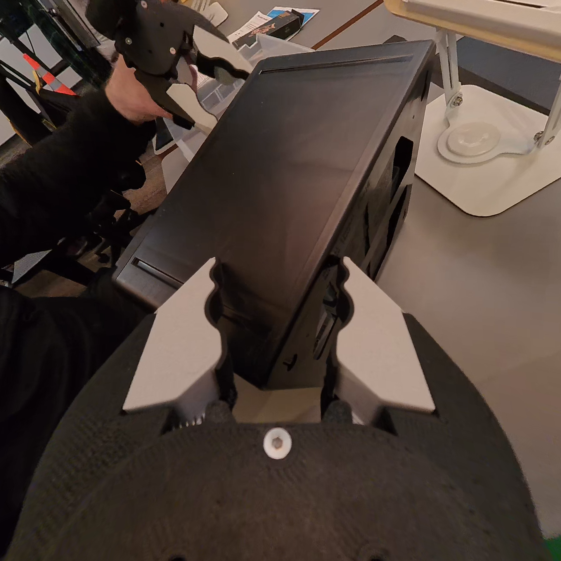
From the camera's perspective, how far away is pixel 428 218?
334mm

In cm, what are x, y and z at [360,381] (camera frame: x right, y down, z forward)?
(2.3, 2.8, 6.6)

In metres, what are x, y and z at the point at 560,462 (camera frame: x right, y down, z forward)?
(0.249, 0.162, 0.210)

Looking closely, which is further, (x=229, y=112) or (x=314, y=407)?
(x=314, y=407)

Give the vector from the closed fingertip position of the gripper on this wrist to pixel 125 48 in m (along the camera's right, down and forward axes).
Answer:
(-0.164, -0.229, 0.096)

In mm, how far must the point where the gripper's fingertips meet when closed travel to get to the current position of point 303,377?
87

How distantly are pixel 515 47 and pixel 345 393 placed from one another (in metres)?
0.335

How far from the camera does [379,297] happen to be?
98mm

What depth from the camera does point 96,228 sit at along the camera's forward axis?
0.892 meters

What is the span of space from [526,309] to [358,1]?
82.0 cm

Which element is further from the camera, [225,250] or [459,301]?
[459,301]

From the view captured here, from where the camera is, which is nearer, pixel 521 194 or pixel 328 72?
pixel 328 72

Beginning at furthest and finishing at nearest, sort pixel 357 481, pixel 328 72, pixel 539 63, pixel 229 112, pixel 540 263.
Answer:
pixel 539 63 > pixel 540 263 > pixel 229 112 > pixel 328 72 > pixel 357 481

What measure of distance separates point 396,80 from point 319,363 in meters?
0.211

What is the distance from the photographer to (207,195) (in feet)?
0.579

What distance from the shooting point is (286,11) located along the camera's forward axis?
0.662 meters

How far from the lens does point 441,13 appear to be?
9.26 inches

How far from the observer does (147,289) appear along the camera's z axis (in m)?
0.159

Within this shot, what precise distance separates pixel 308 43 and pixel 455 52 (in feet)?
1.545

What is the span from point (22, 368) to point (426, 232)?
548 millimetres

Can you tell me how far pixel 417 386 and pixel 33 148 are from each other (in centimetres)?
54.9

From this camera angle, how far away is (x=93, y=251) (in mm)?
1815

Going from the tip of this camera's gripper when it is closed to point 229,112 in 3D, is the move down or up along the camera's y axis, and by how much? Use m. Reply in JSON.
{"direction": "up", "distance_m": 0.136}

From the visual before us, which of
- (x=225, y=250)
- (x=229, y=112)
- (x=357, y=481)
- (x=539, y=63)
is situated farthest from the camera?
(x=539, y=63)

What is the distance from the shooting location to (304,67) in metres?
0.198

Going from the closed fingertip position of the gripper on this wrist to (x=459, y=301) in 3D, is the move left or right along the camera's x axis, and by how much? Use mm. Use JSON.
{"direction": "right", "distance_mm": 215}

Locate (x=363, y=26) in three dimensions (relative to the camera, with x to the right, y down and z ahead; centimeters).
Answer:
(19.7, -60.0, 55.7)
